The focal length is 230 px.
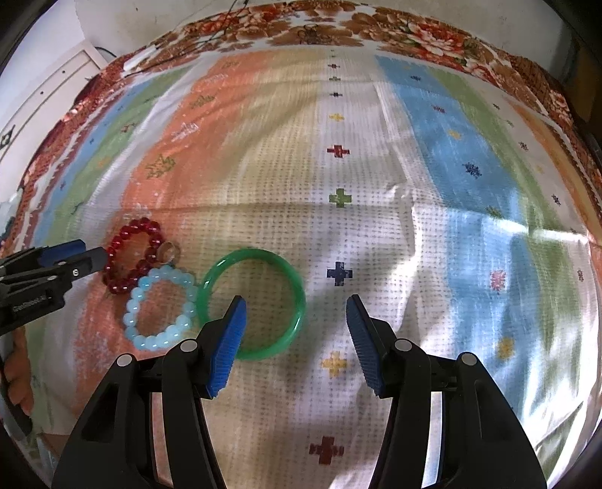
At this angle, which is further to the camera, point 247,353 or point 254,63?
point 254,63

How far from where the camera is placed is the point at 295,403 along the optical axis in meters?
0.114

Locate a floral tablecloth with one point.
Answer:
[414, 38]

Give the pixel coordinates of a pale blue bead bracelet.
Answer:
[132,312]

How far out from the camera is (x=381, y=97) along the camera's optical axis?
0.238 meters

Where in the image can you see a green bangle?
[297,297]

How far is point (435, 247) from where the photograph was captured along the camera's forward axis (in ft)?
0.485

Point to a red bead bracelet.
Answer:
(113,245)

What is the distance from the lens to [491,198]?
0.526 feet

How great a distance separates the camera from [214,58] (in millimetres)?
357

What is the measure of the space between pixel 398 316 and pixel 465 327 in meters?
0.055

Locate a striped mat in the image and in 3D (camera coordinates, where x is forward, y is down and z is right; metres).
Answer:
[376, 207], at (0.162, -0.029, 0.057)

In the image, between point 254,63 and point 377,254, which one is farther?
point 254,63

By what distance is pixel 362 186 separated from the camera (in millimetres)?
172

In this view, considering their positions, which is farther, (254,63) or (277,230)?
(254,63)

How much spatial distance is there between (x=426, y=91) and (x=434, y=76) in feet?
0.377

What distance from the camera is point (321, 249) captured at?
15.4cm

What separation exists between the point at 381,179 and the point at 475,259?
0.332ft

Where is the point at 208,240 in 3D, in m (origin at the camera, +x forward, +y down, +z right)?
(0.165, -0.005, -0.069)

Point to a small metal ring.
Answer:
(168, 251)

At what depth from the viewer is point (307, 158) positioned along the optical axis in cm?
19.1

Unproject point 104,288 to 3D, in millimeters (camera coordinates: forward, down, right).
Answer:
(153, 38, -178)

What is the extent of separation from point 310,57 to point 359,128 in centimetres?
24.8
